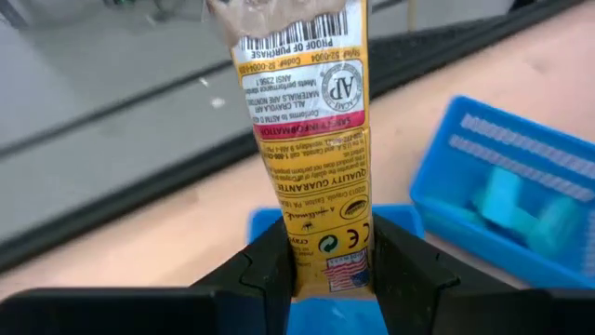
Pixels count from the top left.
Operator: Which is the more distant of the spot at pixel 575,54 and the crayon packet near 312,140?
Robot: the spot at pixel 575,54
Operator: Which is the more distant of the spot at pixel 559,185 and the spot at pixel 189,130?
Robot: the spot at pixel 189,130
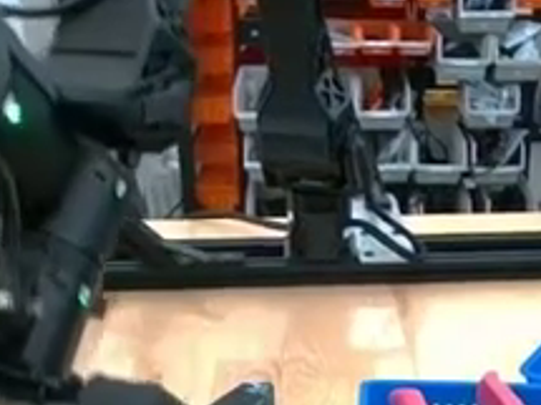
Operator: Which is the more distant of the spot at pixel 275,353 and the spot at pixel 252,285?
Robot: the spot at pixel 252,285
Operator: Which is the more distant of the spot at pixel 461,255 and the spot at pixel 481,61?
Robot: the spot at pixel 481,61
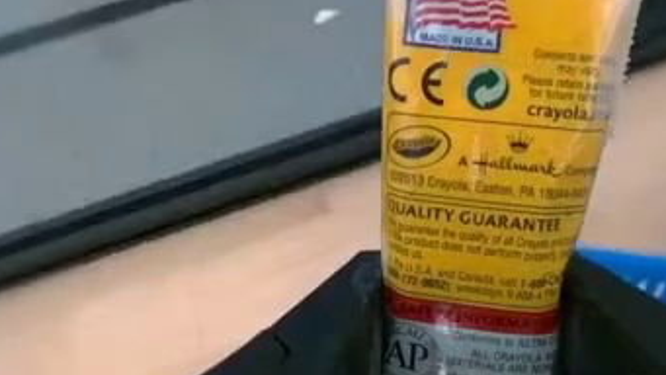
Operator: Which is the more distant of the yellow crayon packet near 504,96 and the spot at pixel 153,20?
Robot: the spot at pixel 153,20
Operator: Which is the more distant of the spot at pixel 34,18 and the spot at pixel 268,282?
Robot: the spot at pixel 34,18
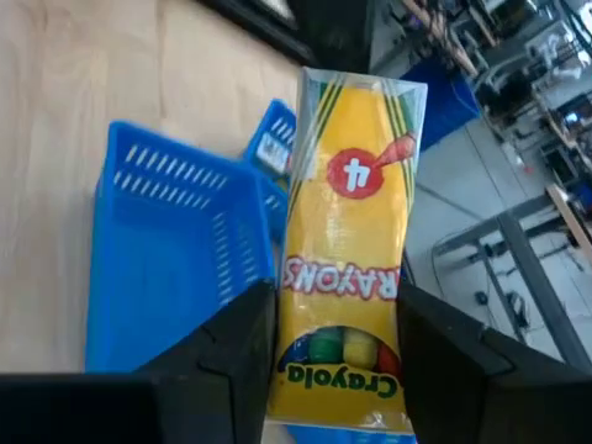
Operator: Which is the more distant of the spot at pixel 538,131 and the yellow crayon packet near 343,271?
Robot: the spot at pixel 538,131
Operator: Which is the more distant of the spot at pixel 517,273 and the spot at pixel 248,213?
Robot: the spot at pixel 517,273
